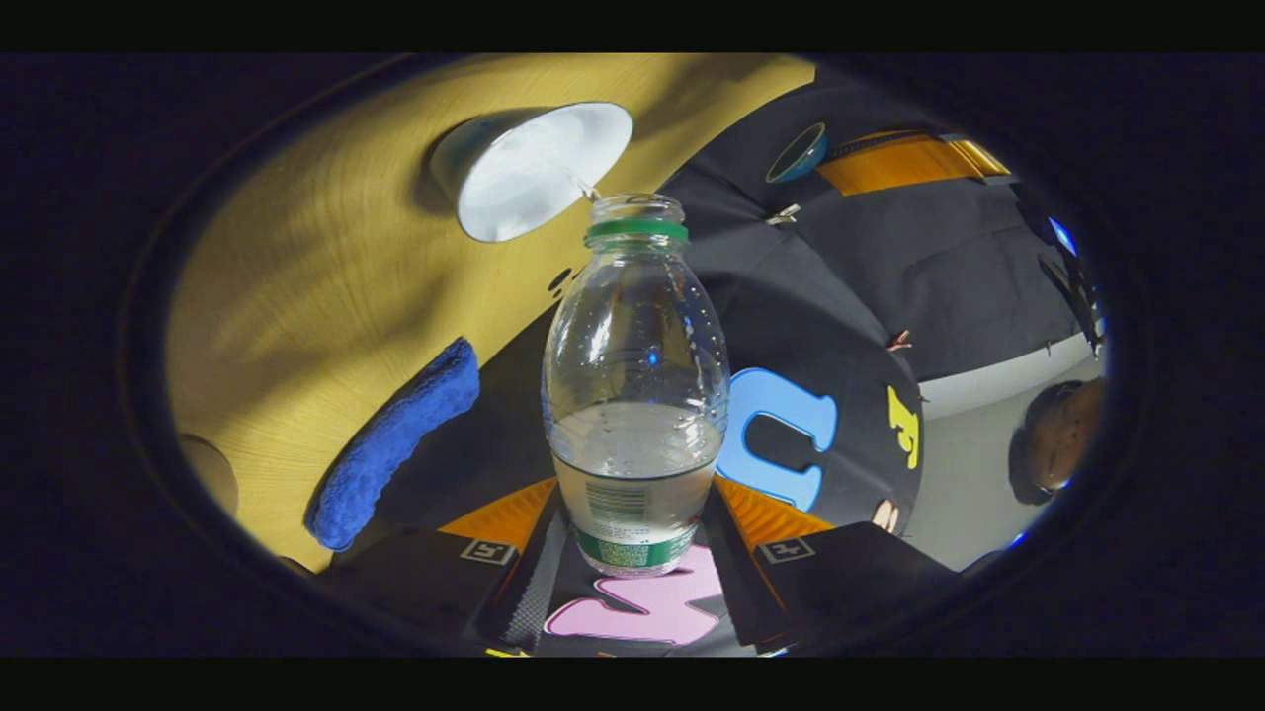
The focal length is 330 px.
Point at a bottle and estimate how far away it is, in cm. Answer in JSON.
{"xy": [634, 395], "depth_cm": 9.3}
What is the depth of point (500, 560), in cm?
7.2
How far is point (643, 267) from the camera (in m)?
0.09
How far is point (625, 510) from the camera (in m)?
0.10
